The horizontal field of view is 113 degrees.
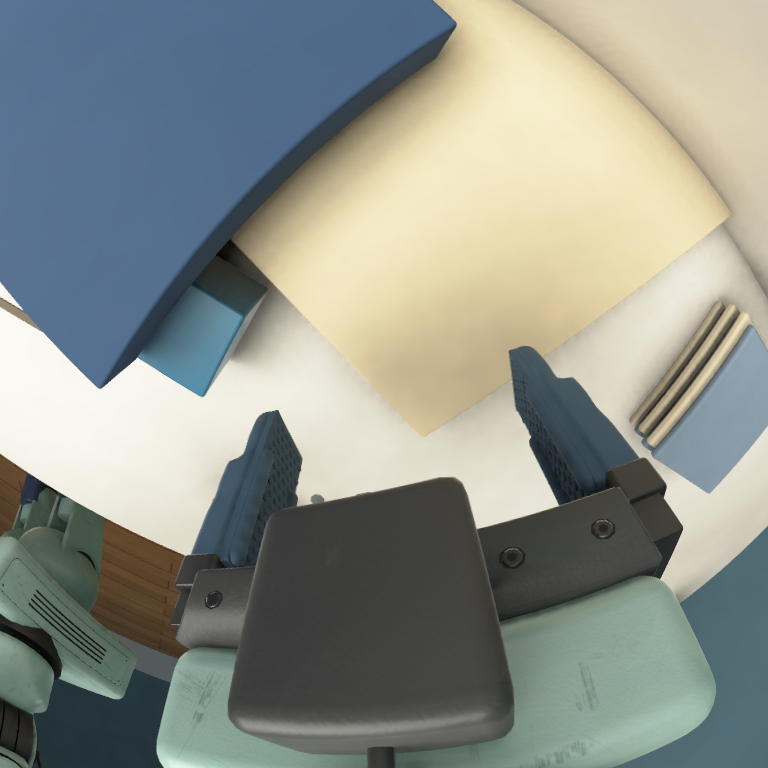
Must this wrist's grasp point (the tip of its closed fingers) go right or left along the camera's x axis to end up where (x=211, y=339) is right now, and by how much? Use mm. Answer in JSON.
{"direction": "left", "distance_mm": 95}

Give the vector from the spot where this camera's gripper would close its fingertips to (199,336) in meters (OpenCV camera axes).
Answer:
(-0.102, -0.035, 0.028)

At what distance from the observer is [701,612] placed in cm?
66.3

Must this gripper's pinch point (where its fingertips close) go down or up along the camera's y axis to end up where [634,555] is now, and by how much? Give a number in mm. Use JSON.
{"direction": "down", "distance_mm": 19}

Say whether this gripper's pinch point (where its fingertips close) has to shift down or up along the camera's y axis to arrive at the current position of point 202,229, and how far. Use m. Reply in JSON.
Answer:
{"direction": "up", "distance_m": 0.068}

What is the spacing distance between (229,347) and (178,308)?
3.4 cm

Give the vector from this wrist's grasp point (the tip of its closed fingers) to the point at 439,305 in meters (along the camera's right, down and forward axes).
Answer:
(0.024, -0.053, 0.050)

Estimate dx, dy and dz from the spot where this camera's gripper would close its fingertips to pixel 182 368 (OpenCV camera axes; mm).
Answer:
(-117, -19, 37)

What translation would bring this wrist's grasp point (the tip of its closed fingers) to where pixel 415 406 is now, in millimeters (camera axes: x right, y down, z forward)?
(13, 4, 83)

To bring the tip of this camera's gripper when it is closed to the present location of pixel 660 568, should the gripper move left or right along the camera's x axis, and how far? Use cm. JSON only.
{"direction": "right", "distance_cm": 5.9}

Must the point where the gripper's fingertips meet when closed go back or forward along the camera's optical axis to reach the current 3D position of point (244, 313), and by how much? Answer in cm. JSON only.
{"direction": "forward", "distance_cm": 2.6}

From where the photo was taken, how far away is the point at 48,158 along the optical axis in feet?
0.33

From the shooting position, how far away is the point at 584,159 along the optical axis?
16.5 centimetres

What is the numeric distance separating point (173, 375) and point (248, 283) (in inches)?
2.68

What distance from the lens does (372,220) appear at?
18.4 cm

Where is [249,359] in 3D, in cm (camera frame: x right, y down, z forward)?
(-9.0, -1.6, 24.9)

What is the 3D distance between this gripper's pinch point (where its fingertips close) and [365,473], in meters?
0.16

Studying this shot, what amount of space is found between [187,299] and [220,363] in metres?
0.04

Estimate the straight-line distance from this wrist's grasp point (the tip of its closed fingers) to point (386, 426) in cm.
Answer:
12.3

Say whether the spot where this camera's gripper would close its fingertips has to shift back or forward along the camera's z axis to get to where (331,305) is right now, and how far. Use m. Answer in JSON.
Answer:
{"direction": "forward", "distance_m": 0.049}
